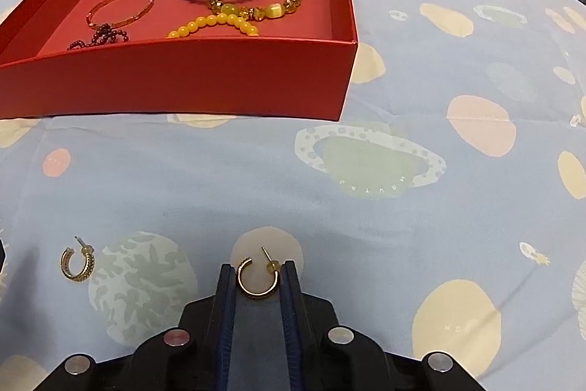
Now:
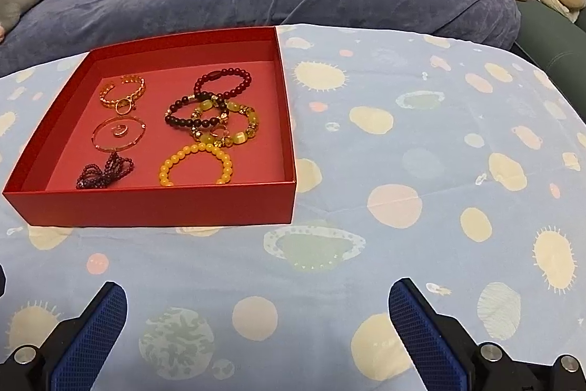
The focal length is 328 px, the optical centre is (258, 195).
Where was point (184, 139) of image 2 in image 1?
[199, 13]
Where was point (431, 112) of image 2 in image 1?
[515, 31]
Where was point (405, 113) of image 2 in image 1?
[486, 23]
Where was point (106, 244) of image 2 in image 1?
[72, 137]
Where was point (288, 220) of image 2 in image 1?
[336, 115]
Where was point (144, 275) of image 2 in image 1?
[111, 180]
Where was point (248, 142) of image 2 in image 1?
[286, 17]
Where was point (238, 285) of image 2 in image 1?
[247, 206]
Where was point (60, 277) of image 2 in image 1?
[13, 181]
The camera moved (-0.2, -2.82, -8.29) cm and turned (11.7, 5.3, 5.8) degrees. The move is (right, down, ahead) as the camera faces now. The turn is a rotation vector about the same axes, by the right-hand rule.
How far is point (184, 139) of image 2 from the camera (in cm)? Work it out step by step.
Same point in image 1: (199, 13)
Lens distortion: too large to triangulate
Depth ~ 30.7 cm
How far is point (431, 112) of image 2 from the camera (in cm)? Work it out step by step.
Same point in image 1: (515, 31)
Lens distortion: too large to triangulate
Depth ~ 32.2 cm
